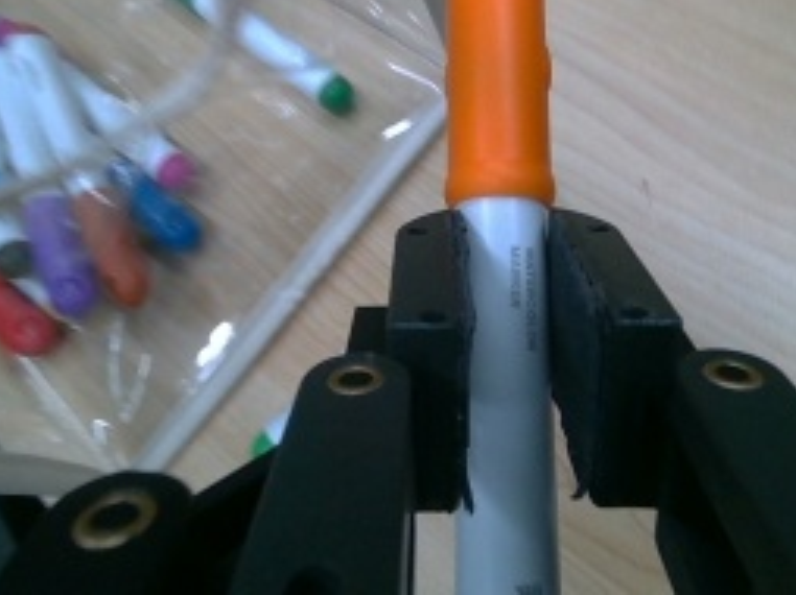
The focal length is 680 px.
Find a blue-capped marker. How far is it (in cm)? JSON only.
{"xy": [164, 220], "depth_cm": 25.5}
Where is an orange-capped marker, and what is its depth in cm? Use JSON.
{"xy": [496, 61], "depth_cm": 11.9}
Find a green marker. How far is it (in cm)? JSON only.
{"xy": [277, 51], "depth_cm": 28.9}
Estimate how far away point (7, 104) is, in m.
0.28
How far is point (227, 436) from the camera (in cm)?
23.6
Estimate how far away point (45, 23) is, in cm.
32.1
